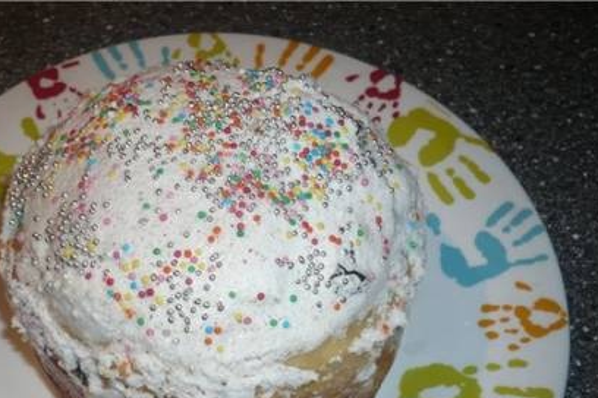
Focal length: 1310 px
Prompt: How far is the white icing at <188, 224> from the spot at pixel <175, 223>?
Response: 0.5 centimeters

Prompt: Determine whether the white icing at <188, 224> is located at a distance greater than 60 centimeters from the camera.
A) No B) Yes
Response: A

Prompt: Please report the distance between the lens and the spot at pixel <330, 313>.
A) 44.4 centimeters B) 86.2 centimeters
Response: A

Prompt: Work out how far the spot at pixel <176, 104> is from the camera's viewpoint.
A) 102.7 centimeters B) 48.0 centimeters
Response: B

